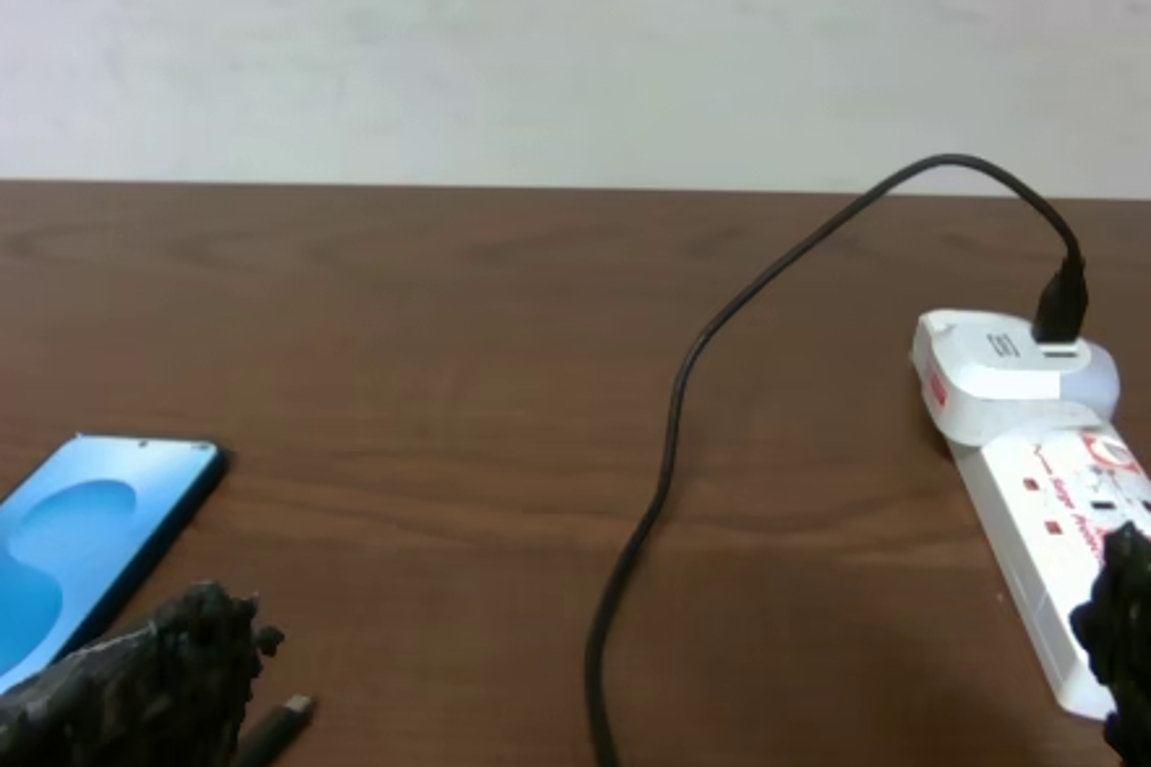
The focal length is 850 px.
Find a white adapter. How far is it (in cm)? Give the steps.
Pixel: (1021, 392)
Edge pixels: (984, 528), (1134, 462)
Size in pixels = √((1134 - 984)² + (528 - 462)²) = 164 px
Actual size ≈ 6.5 cm
Depth = focal length × actual size / size in pixels = 850 × 6.5 / 164 = 33.7 cm
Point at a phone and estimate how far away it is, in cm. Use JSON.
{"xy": [24, 593], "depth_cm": 29.4}
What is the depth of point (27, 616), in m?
0.286
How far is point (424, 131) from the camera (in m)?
0.601
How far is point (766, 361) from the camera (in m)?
0.433
